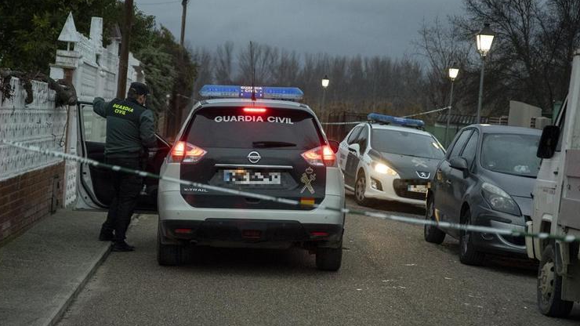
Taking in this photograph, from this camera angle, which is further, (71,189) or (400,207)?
(400,207)

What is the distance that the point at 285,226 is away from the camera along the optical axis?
29.5 feet

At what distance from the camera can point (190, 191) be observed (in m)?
9.00

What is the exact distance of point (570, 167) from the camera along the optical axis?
7426mm

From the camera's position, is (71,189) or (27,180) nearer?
(27,180)

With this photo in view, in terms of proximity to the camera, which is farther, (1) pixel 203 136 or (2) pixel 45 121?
(2) pixel 45 121

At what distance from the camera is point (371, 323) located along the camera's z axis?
7363 mm

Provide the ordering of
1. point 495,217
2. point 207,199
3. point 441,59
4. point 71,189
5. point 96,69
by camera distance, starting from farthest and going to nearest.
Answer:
1. point 441,59
2. point 96,69
3. point 71,189
4. point 495,217
5. point 207,199

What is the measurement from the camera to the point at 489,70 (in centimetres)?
3993

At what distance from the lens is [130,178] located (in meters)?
10.4

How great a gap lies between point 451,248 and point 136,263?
5.03 m

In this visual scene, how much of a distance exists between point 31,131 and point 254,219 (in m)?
3.92

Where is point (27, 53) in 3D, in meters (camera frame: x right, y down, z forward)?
(-7.11, -2.96, 25.64)

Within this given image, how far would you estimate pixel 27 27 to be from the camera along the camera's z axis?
26.4 metres

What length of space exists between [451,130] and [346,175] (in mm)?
18242

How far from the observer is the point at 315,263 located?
10400 mm

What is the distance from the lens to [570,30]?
122 feet

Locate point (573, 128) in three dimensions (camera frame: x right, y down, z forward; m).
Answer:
(2.29, -0.28, 7.56)

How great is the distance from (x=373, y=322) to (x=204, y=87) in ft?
16.1

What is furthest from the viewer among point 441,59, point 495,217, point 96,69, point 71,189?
point 441,59

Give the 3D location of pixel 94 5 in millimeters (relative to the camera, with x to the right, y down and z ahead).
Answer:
(-5774, -4641, 27959)

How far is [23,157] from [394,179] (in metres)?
8.35

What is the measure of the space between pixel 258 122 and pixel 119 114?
183cm
